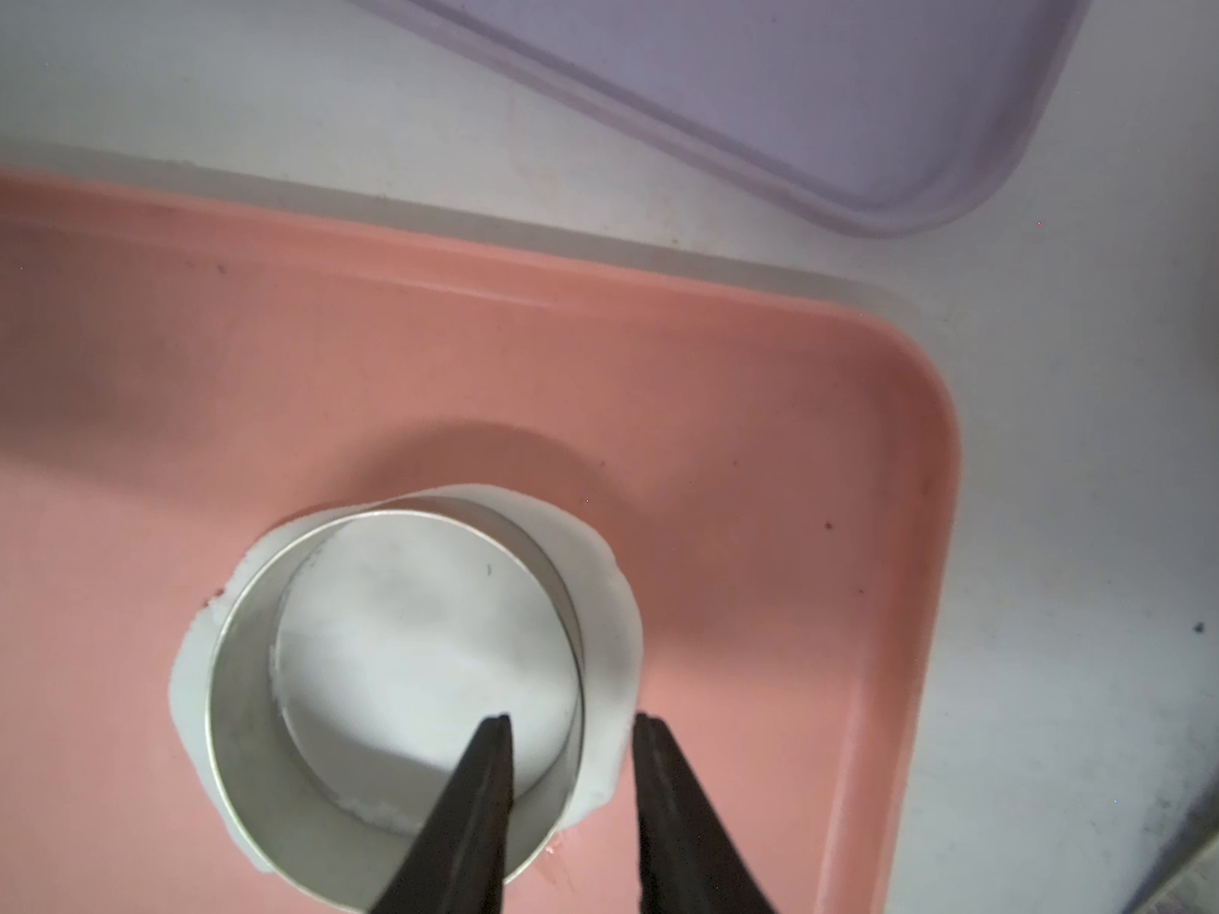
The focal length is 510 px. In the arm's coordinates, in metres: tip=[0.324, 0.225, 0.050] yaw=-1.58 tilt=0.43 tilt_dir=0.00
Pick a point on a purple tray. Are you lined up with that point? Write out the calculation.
Purple tray: pixel (865, 109)
Going straight down, the gripper lands at: (566, 694)
Error right in the picture ≈ 0.078 m
Error up in the picture ≈ 0.135 m
Picture right, in the arm's axes = (cos(yaw), sin(yaw)) = (cos(-1.58), sin(-1.58)) = (-0.009, -1.000)
Picture up, in the arm's axes = (-sin(yaw), cos(yaw)) = (1.000, -0.009)
Move = error right × picture right + error up × picture up = 0.078 × (-0.009, -1.000) + 0.135 × (1.000, -0.009) = (0.134, -0.079) m
New position = tip + move = (0.324, 0.225) + (0.134, -0.079) = (0.458, 0.146) m
Distance to move = √(0.134² + (-0.079)²) = 0.156 m
Lined up (within 0.02 m)? 0.156 ≥ 0.02, so no
